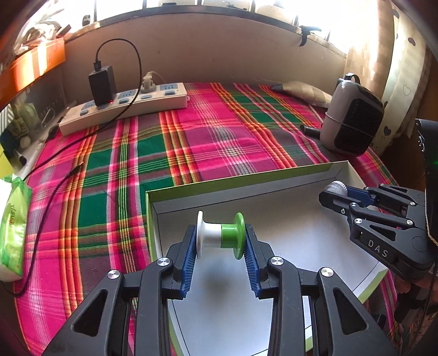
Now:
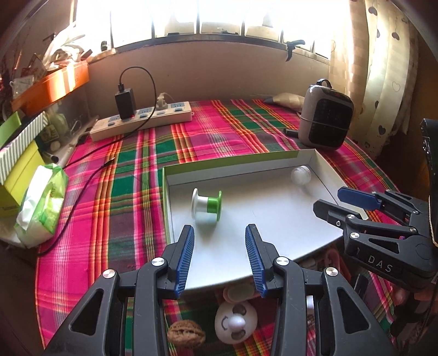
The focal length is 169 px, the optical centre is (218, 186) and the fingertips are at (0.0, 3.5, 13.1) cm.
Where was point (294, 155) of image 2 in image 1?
[325, 169]
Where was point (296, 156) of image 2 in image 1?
[327, 170]
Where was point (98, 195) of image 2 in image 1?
[62, 222]
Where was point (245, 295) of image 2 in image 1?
out of view
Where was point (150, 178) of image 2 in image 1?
[129, 198]
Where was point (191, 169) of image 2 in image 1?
[190, 193]
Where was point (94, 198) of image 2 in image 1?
[58, 226]
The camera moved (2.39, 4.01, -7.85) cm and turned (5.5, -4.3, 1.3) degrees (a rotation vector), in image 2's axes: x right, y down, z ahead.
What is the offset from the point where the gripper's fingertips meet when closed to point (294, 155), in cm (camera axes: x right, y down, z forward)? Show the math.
Match in image 1: (325, 169)
Lens distortion: too large to triangulate
Depth by eye: about 24.2 cm
Right of the camera: about 11.8 cm
Down from the camera: about -4.9 cm
From the fingertips = (right, down, depth) - fingertips = (11.8, -4.9, 24.2) - (0.0, 3.5, 13.1) = (11.8, -8.4, 11.1) cm
Between the fingers? no
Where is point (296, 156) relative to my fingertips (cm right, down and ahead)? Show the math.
Match in image 1: (327, 170)
Lens distortion: too large to triangulate
Depth by eye: about 24.6 cm
Right of the camera: about 12.4 cm
Down from the camera: about -4.7 cm
From the fingertips = (right, down, depth) - fingertips = (12.4, -4.7, 24.6) - (0.0, 3.5, 13.1) = (12.4, -8.2, 11.5) cm
Between the fingers? no
